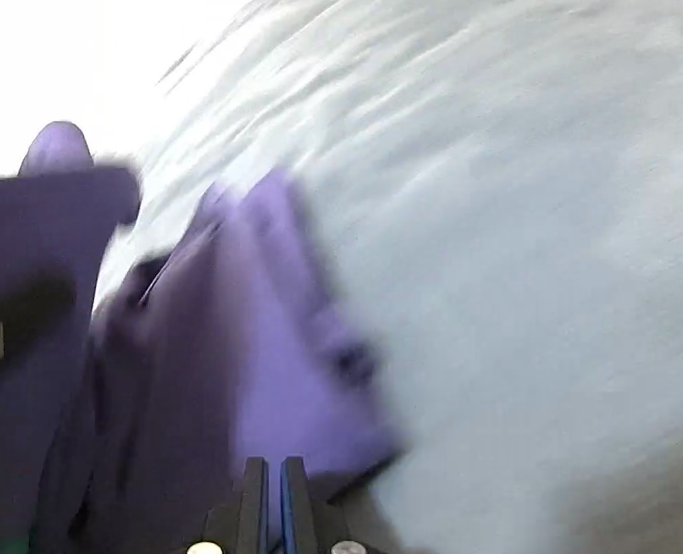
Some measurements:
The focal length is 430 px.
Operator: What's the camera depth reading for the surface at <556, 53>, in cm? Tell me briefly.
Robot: Around 22.6 cm.
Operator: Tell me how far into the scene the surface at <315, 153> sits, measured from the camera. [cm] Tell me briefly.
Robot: It's roughly 32.6 cm from the lens.
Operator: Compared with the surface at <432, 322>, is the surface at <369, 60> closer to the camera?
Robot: nope
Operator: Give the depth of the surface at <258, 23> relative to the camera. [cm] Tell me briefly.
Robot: Its depth is about 76.4 cm.
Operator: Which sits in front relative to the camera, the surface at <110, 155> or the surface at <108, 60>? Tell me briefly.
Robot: The surface at <110, 155>, it seems.
